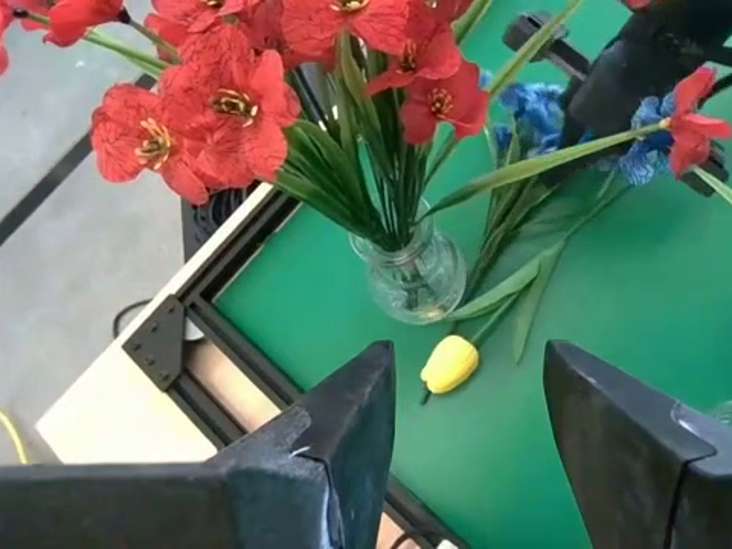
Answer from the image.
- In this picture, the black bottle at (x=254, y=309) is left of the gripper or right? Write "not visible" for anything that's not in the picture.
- not visible
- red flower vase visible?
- yes
